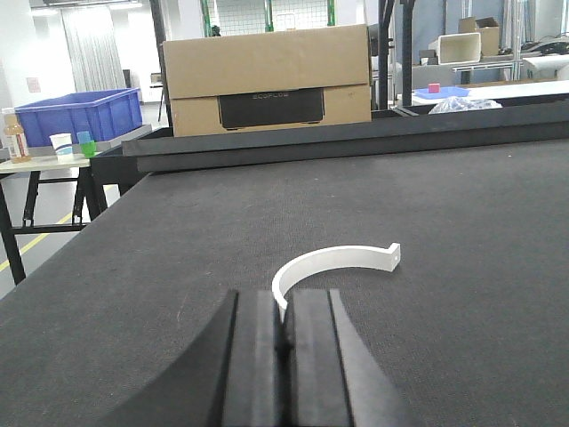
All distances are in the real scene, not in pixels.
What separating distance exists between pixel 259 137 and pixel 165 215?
346 mm

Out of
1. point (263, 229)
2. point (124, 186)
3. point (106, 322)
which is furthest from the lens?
point (124, 186)

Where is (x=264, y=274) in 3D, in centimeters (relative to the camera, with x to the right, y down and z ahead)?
(-1.2, 9.4, 51.0)

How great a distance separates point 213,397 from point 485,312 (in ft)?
1.266

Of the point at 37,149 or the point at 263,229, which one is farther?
the point at 37,149

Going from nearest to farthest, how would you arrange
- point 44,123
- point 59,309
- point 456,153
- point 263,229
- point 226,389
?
1. point 226,389
2. point 59,309
3. point 263,229
4. point 456,153
5. point 44,123

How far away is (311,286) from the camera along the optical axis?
1.550 feet

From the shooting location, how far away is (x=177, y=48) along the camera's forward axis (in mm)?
1002

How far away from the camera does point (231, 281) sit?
501 millimetres

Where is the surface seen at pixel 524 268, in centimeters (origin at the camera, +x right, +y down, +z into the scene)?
(26.1, 7.8, 46.6)

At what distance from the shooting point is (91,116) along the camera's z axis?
159.5 cm

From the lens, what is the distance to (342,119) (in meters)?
1.027

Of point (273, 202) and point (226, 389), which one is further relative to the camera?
point (273, 202)

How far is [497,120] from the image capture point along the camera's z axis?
98.9cm

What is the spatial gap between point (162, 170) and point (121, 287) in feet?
1.877

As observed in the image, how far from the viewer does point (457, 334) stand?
371 mm

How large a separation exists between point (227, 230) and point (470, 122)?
0.646 meters

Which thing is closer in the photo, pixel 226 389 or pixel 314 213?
pixel 226 389

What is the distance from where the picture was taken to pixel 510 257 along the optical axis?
492 millimetres

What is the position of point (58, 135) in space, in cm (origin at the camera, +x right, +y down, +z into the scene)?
(-75.6, -20.2, 155.4)

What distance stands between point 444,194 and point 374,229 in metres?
0.183

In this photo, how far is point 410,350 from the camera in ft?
1.169

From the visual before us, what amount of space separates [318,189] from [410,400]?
20.63 inches
